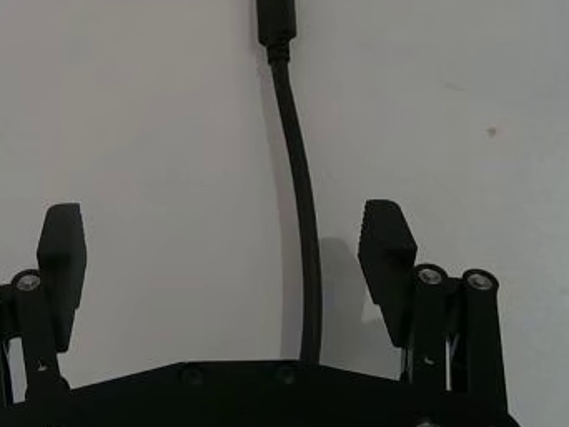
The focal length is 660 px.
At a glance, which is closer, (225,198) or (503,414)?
(503,414)

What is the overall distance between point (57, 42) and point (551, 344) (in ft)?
0.59

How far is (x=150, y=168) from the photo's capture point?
207 mm

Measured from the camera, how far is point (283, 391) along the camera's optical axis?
114 mm

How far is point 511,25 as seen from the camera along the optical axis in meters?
0.20

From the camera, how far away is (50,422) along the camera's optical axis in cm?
10.5

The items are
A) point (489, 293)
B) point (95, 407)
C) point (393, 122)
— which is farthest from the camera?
point (393, 122)

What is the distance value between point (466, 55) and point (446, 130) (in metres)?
0.03

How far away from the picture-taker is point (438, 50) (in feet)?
0.67

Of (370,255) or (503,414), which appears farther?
(370,255)

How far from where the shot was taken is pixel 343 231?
0.20m

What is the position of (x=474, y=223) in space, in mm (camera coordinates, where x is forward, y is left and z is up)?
(190, -52, -2)

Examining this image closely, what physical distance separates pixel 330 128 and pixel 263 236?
1.52 inches

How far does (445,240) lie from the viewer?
0.19 meters

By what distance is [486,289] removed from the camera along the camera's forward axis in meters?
0.15

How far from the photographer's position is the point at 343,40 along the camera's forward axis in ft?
0.68

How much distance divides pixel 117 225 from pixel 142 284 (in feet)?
0.07

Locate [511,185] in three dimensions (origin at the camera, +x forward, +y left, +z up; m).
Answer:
(0.191, -0.063, 0.008)

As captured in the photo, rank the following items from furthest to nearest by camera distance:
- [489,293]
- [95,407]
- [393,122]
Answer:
[393,122], [489,293], [95,407]

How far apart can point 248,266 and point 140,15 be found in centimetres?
9.6

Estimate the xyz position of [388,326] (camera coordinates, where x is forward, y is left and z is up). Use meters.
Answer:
(0.159, -0.024, -0.026)

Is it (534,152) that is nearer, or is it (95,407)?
(95,407)

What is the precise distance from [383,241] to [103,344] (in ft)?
0.30
